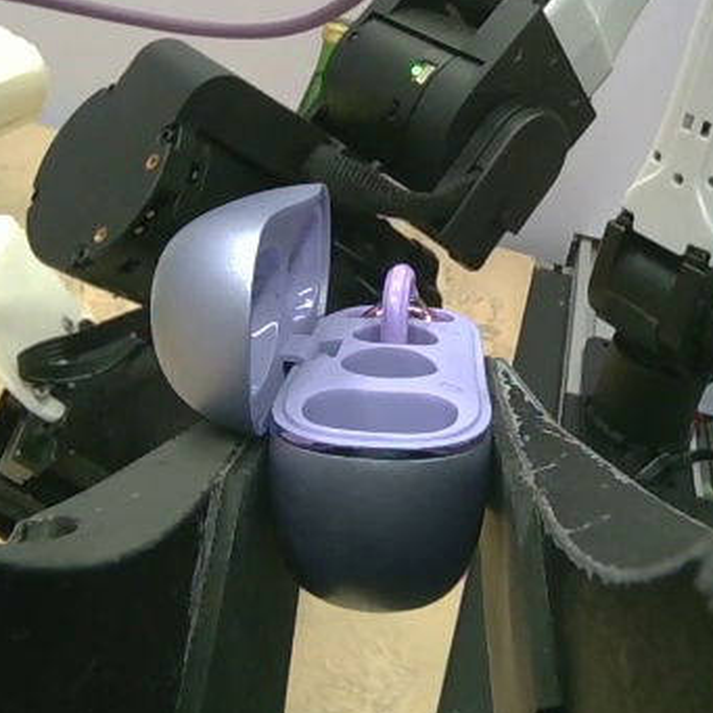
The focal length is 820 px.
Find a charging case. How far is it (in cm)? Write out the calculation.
Pixel: (377, 427)
Endpoints: (227, 206), (463, 571)
Size in pixels = √((463 − 227)² + (571 − 206)²) = 435 px
True size ≈ 5.9 cm
Depth = focal length × true size / size in pixels = 820 × 5.9 / 435 = 11.1 cm
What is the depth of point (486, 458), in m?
0.110
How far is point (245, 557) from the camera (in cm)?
8.9
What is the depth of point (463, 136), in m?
0.246
